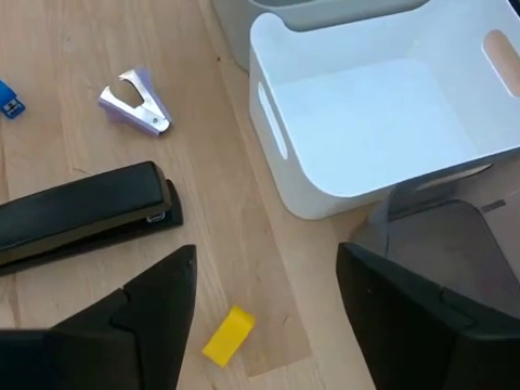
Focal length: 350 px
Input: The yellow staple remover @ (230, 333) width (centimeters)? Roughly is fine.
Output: I'd put it at 2 cm.
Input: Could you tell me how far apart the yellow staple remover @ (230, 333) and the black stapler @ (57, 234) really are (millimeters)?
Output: About 123 mm, straight-line.
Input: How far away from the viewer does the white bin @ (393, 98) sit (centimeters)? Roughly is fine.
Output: 31 cm.
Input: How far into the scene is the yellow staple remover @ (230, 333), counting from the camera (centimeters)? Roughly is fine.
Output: About 22 cm.
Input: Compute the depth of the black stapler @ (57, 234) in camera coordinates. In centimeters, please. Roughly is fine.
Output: Approximately 21 cm.
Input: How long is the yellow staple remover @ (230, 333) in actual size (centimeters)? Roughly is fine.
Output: Probably 4 cm.
